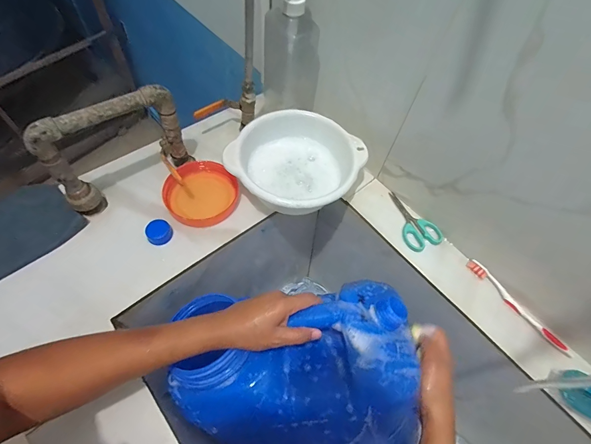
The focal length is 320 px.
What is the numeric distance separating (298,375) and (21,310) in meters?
0.402

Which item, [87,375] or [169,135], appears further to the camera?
[169,135]

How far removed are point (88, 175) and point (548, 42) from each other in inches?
26.80

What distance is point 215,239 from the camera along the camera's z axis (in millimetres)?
527

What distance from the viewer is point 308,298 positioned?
39.3cm

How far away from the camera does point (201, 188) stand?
0.562 meters

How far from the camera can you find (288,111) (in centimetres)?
56.2

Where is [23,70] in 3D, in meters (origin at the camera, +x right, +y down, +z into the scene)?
(-1.128, -0.626, 1.317)

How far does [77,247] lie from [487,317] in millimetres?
650

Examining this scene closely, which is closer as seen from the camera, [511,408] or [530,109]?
[530,109]

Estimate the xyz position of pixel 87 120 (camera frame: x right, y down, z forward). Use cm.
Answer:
(-28.1, -13.7, 42.8)

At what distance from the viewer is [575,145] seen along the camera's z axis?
35.9 centimetres

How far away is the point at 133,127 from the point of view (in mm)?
570

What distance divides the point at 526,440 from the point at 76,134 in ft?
2.899

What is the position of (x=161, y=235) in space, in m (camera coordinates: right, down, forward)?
(-0.214, 0.022, 0.507)

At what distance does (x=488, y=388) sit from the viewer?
0.635 meters

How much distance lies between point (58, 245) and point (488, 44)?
648mm

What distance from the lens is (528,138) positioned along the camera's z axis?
0.375 meters

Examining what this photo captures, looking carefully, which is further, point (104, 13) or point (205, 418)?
point (104, 13)

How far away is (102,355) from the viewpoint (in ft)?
1.028

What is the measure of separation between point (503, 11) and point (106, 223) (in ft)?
1.984

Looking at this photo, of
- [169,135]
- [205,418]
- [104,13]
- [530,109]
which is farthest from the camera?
[104,13]

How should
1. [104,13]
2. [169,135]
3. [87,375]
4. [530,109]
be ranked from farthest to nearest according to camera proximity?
[104,13], [169,135], [530,109], [87,375]
